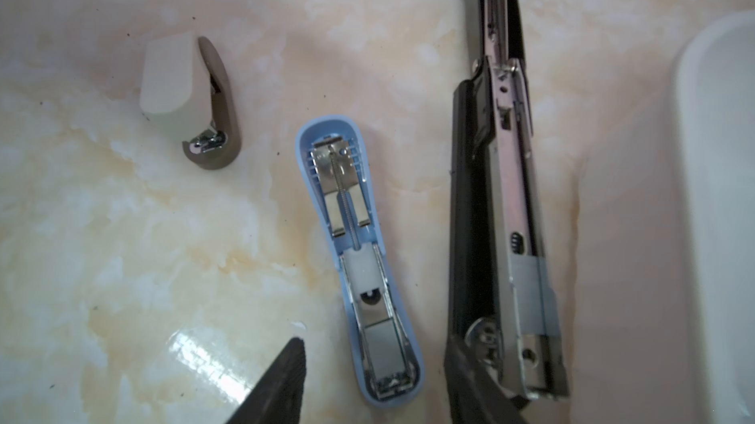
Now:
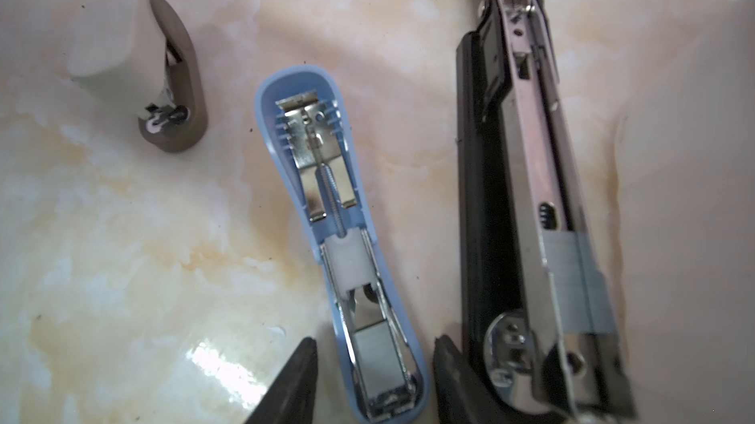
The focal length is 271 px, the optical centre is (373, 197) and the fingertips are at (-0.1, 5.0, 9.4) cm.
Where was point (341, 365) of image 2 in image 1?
[353, 354]
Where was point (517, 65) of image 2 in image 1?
[501, 117]
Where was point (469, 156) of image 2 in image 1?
[460, 187]
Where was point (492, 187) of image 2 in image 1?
[477, 215]
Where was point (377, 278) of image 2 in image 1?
[384, 285]
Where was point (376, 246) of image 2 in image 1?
[385, 258]
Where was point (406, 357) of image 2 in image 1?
[407, 349]
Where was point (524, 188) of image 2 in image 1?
[500, 219]
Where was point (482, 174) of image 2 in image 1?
[469, 202]
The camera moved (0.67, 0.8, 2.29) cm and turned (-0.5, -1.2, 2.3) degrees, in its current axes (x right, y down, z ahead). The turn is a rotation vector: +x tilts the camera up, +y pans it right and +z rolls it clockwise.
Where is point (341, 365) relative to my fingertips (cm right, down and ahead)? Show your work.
Same point in image 1: (353, 354)
Lens distortion: small
Without the rotation = (353, 354) rotated by (0.5, 1.2, -2.3) degrees = (365, 351)
Disparity in x = 365 - 341 = 24 px
Pixels from centre = 365 - 373 = -8 px
Depth = (focal length * move right - pixels from centre * move ahead) / disparity = (271 * 0.67 - (-8) * 2.29) / 24 = (181.57 - (-18.32)) / 24 = 199.89 / 24 = 8.3 cm
Right of the camera: about -1.0 cm
Down from the camera: about 4.8 cm
Offset = (right, down, depth) - fingertips = (-1.0, 4.8, 8.3) - (-0.1, 5.0, 9.4) = (-0.9, -0.2, -1.1) cm
Between the fingers? yes
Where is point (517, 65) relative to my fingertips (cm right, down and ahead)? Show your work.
Same point in image 1: (501, 117)
Lens distortion: small
Without the rotation = (501, 117) rotated by (0.5, 1.2, -2.3) degrees = (505, 108)
Disparity in y = 108 - 65 = 43 px
Pixels from centre = 108 - 197 = -89 px
Depth = (focal length * move down - pixels from centre * move ahead) / disparity = (271 * 0.8 - (-89) * 2.29) / 43 = (216.8 - (-203.81)) / 43 = 420.61 / 43 = 9.8 cm
Right of the camera: about 5.2 cm
Down from the camera: about -4.5 cm
Offset = (right, down, depth) - fingertips = (5.2, -4.5, 9.8) - (-0.1, 5.0, 9.4) = (5.3, -9.5, 0.4) cm
Between the fingers? no
